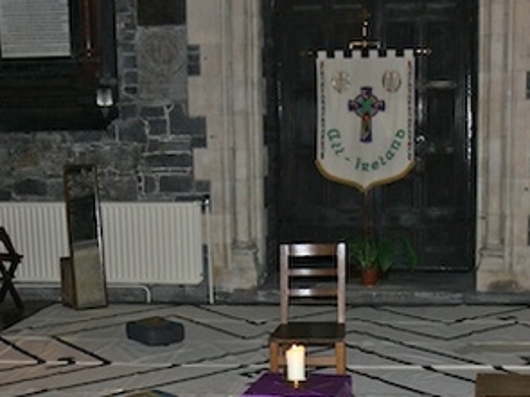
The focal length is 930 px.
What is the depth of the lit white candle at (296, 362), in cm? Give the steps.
Edge pixels: (295, 344), (295, 384)
True size ≈ 14.7 cm
Apparent size = 384 − 344 = 40 px
Depth = focal length × true size / apparent size = 930 × 14.7 / 40 = 341.8 cm
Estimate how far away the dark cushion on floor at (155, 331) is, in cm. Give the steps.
Edge pixels: (125, 331), (184, 331)
True size ≈ 36.2 cm
Apparent size = 184 − 125 = 59 px
Depth = focal length × true size / apparent size = 930 × 36.2 / 59 = 570.6 cm
